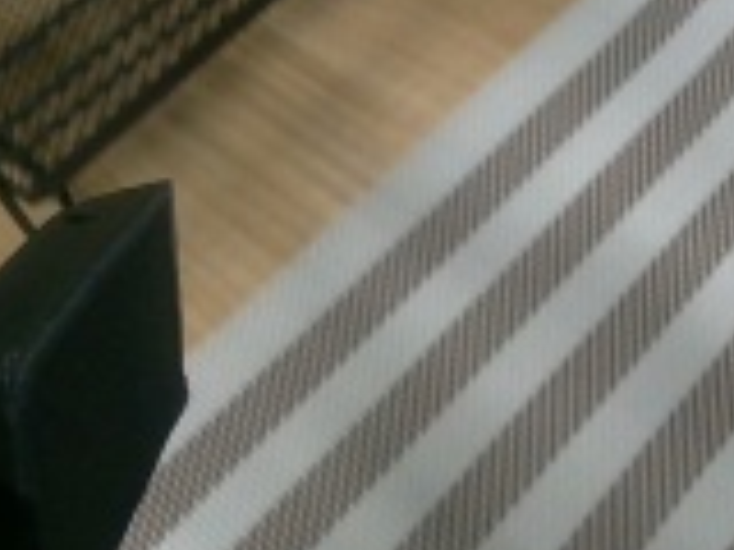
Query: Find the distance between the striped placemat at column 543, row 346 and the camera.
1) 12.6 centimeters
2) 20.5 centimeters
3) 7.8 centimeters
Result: 2
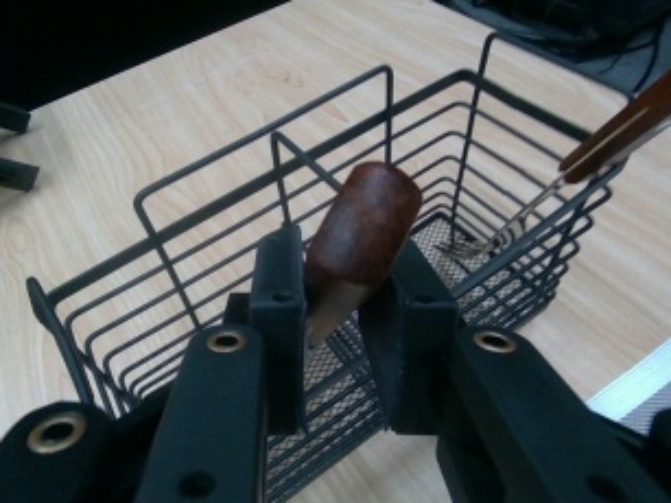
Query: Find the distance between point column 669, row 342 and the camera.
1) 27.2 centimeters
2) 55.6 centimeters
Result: 1
